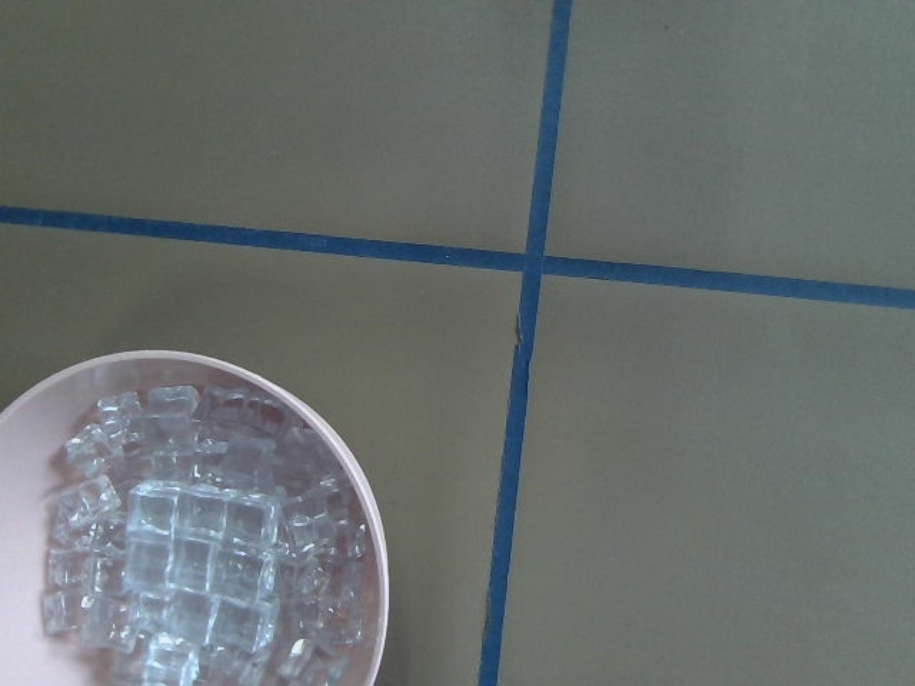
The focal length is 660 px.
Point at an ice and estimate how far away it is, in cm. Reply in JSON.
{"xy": [62, 606], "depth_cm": 33.0}
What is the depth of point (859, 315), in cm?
34.9
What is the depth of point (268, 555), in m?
0.317
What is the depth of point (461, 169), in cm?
36.8
